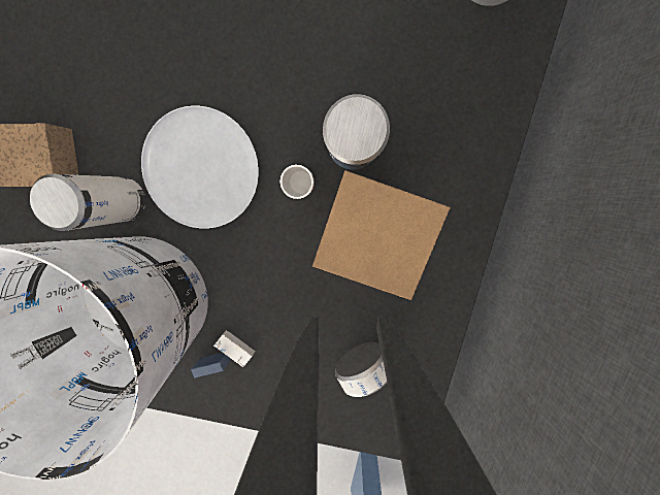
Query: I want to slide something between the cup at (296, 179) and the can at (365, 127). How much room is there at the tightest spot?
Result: About 3 centimetres.
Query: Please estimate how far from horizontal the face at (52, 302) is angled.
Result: About 83°.
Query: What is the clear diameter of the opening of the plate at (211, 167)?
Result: About 17 centimetres.
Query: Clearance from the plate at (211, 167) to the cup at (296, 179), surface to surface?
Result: About 4 centimetres.
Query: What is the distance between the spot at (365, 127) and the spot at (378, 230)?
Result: About 14 centimetres.
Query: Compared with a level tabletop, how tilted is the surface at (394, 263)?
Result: About 0°.
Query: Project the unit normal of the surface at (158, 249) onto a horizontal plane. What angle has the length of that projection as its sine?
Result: About 83°.
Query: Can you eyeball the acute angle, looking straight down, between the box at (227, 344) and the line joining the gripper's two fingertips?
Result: About 39°.
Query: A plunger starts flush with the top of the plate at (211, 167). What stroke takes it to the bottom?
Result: About 1 centimetre.
